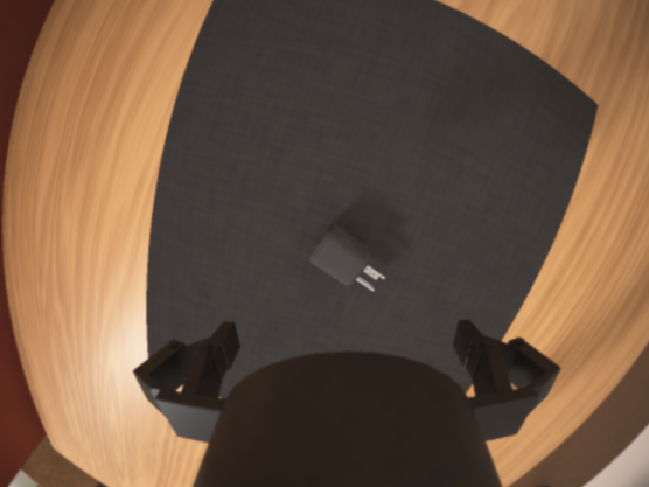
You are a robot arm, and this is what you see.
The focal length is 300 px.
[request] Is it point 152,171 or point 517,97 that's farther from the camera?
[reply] point 152,171
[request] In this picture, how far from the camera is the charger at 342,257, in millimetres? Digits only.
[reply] 209
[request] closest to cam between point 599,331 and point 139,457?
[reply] point 599,331
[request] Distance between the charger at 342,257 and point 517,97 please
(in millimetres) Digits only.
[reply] 199
